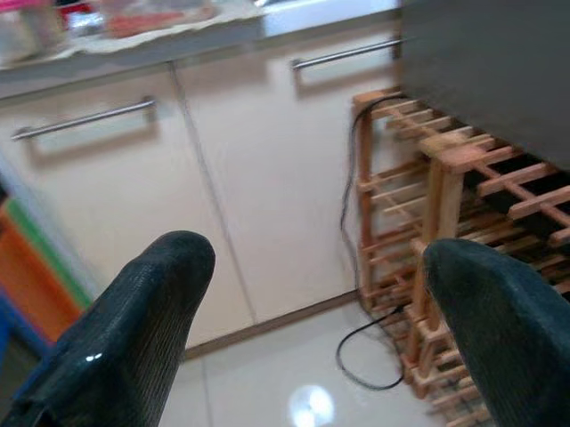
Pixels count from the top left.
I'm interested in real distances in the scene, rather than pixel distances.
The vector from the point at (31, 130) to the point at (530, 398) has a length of 26.4 inches.
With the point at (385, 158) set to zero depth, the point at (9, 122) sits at -8.3 inches.
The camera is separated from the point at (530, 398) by 2.5 inches.
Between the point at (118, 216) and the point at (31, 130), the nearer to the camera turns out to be the point at (31, 130).
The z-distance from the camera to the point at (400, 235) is 33.3 inches.
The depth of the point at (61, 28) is 20.3 inches.
